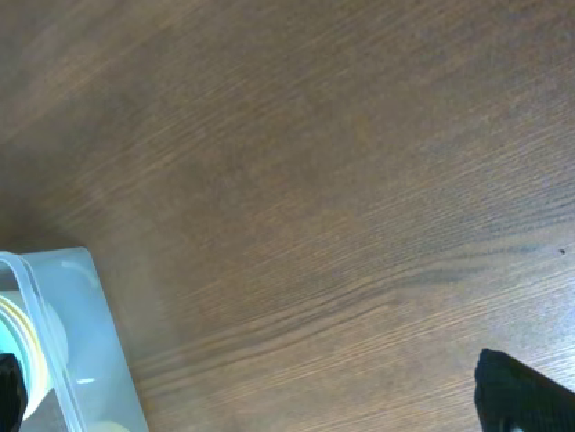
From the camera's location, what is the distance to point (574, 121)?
31.0 cm

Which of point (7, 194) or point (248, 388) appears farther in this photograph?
point (7, 194)

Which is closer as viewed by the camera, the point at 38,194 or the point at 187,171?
the point at 187,171

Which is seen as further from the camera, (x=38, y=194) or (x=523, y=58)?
(x=38, y=194)

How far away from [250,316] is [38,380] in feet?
0.583

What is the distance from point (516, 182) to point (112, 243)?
1.040ft

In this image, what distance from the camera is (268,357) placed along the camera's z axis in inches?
14.32

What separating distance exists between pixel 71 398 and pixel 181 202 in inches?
6.53

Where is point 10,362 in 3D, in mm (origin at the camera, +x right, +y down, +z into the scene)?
(-57, 30, 86)

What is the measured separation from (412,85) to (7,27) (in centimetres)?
35.8

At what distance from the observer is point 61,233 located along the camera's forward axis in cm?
39.1

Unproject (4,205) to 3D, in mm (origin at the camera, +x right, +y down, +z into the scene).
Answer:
(-270, -10, 400)

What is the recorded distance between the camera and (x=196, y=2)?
34.8 centimetres

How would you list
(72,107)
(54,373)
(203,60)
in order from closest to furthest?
(54,373)
(203,60)
(72,107)

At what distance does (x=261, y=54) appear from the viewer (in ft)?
1.123

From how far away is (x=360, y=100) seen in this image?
33.3cm

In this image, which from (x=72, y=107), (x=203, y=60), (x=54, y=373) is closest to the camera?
(x=54, y=373)

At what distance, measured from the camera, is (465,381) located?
13.28 inches

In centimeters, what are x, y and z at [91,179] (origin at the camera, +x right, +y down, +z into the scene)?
(-17.3, -3.2, 38.0)

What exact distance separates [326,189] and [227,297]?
119mm

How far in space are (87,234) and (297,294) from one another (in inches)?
7.65

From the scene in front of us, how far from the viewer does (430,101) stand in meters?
0.324

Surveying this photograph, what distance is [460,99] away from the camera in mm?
320
